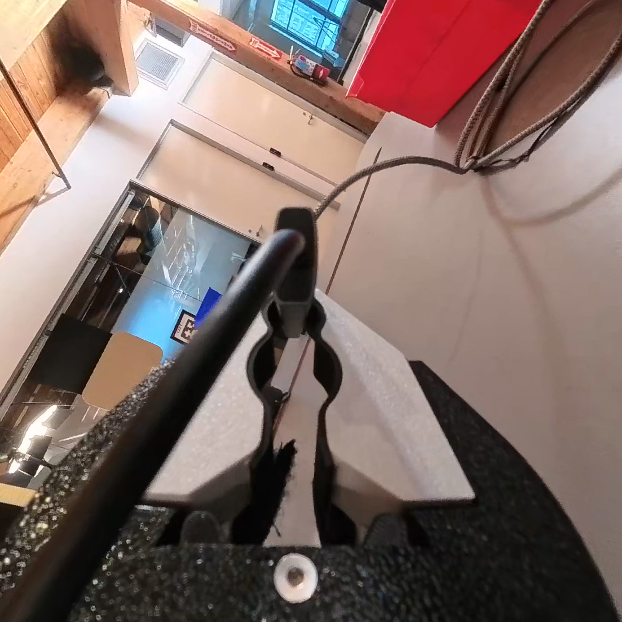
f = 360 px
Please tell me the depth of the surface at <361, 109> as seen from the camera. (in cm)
353.8 cm
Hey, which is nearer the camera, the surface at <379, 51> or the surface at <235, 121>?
The surface at <379, 51>
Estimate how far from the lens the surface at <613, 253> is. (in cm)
14.4 cm
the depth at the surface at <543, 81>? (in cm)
24.8 cm
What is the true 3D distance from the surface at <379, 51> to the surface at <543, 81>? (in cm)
16.3 cm
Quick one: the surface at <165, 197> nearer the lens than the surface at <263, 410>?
No
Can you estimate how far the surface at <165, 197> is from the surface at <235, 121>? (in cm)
143.7 cm
